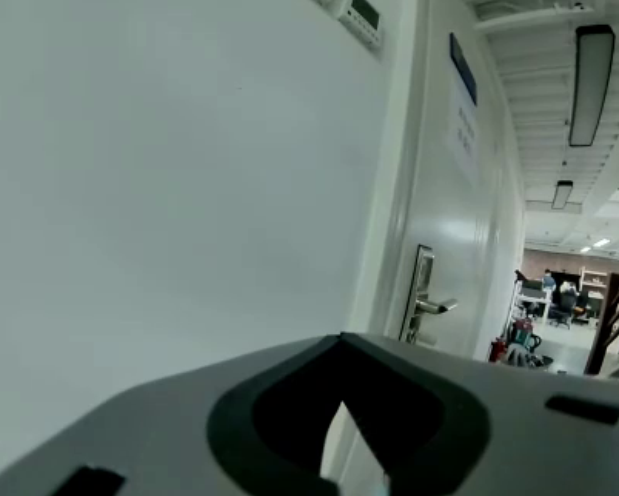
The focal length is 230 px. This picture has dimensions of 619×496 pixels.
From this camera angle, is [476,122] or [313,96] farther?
[476,122]

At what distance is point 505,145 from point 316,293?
1674mm

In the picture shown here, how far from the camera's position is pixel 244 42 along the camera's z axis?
0.597 ft

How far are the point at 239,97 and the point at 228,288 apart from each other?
0.187 meters

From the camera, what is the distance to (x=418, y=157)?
0.403 meters

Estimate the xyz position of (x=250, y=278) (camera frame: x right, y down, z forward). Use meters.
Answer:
(-0.061, 0.031, 0.242)

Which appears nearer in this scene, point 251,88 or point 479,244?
point 251,88

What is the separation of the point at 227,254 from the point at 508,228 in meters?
2.076

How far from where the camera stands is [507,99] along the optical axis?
1261mm

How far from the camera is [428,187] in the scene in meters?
0.447

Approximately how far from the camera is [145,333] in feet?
0.608

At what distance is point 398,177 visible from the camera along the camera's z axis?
328mm

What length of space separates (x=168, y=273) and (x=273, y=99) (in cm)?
19.9

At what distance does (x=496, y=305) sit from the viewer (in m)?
1.533

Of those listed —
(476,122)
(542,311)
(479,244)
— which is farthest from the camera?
(542,311)

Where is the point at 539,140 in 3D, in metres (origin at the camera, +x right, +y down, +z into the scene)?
(2.360, -1.057, 1.550)

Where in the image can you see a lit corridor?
(570,287)

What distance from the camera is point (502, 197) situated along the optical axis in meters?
1.121
